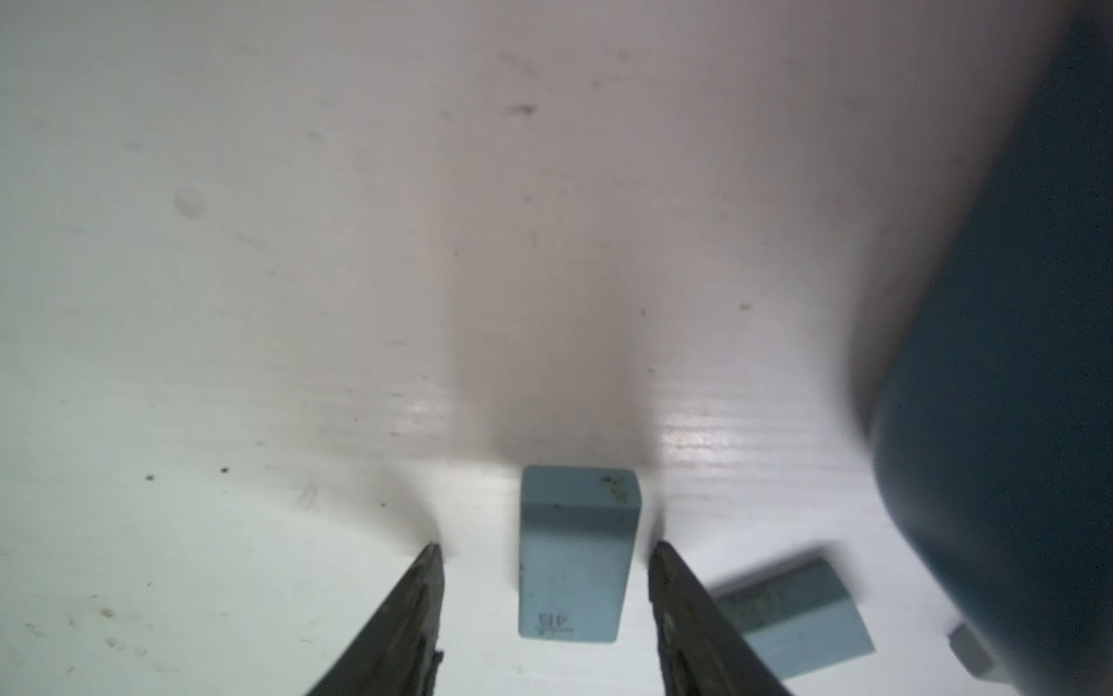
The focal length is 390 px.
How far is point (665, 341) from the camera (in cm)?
7.3
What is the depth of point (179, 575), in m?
0.103
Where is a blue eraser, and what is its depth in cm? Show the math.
Position in the image: (581, 506)
Endpoints: (520, 552), (631, 557)
Apparent size = √((631 − 520)² + (557 − 552)²) = 111 px
Physical size ≈ 2.4 cm
Depth = focal length × physical size / apparent size = 390 × 2.4 / 111 = 8.4 cm
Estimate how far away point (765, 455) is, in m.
0.084
